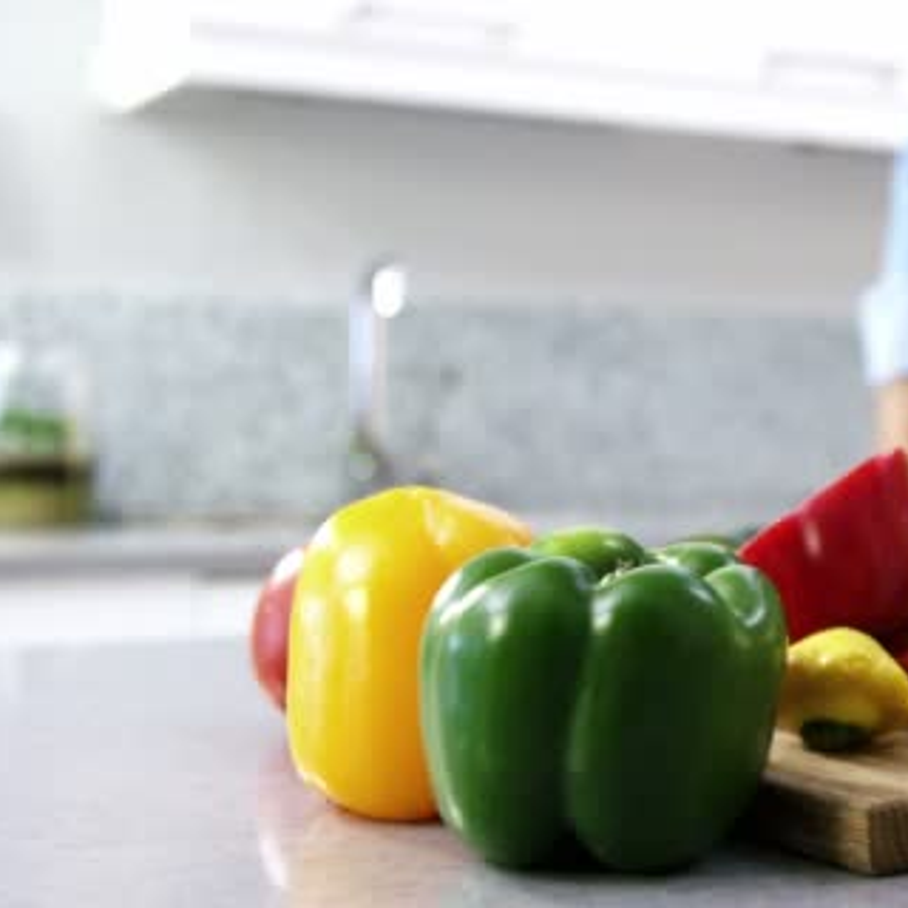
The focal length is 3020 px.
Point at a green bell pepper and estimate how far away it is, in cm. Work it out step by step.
Location: (600, 699)
Edges: (427, 756), (784, 639)
Size in pixels = √((784 - 427)² + (756 - 639)²) = 376 px
Actual size ≈ 9.7 cm
Depth = focal length · actual size / size in pixels = 3020 · 9.7 / 376 = 77.9 cm
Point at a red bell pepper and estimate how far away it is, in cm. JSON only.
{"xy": [861, 557], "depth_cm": 94.2}
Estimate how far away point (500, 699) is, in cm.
78.0
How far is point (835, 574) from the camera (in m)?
0.94
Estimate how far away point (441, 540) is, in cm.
87.5
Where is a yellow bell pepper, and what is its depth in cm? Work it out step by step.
Location: (375, 642)
Edges: (339, 804), (412, 486)
Size in pixels = √((412 - 339)² + (804 - 486)²) = 326 px
Actual size ≈ 9.3 cm
Depth = focal length · actual size / size in pixels = 3020 · 9.3 / 326 = 86.2 cm
